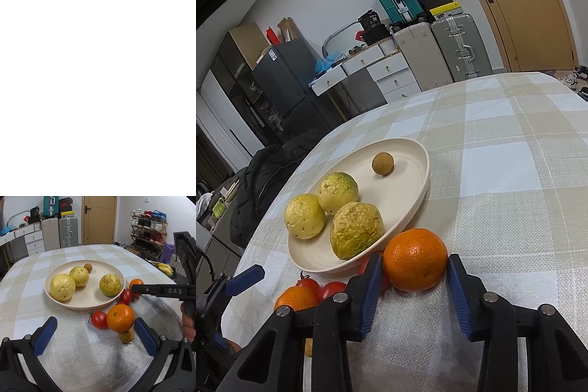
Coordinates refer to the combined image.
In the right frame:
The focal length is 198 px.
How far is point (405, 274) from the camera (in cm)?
11.4
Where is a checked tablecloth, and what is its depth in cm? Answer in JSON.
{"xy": [534, 199], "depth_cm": 14.1}
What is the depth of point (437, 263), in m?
0.117
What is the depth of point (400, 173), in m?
0.233
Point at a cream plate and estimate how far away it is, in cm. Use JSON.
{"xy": [418, 170], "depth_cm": 21.8}
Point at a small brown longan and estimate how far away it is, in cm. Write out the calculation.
Position in the image: (383, 163)
Edges: (383, 152), (383, 176)
Apparent size = 176 - 152 = 24 px
Real size ~ 3.0 cm
Depth = focal length * real size / apparent size = 198 * 3.0 / 24 = 24.8 cm
